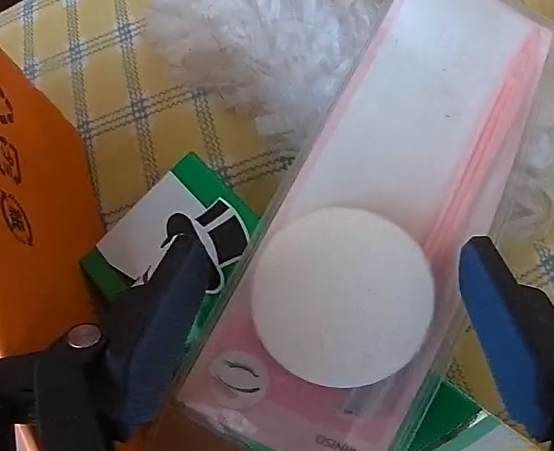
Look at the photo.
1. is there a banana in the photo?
no, there isn't one
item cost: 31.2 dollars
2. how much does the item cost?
it costs 31.2 dollars.
3. depth check: the surface at [255, 45] beyond the orange carton at [0, 183]? Answer in JSON.
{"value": true}
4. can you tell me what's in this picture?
a gripper's two dark blue-tipped fingers are around a clear and pink package with a white round piece on it, with a green box, an orange box and something white and fluffy nearby on a checked cloth.
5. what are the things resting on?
they're on a yellow cloth with a blue and white checked pattern.
6. How distant is the surface at [458, 185] from the orange carton at [0, 183] in cm? Answer in JSON.
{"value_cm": 13.2}
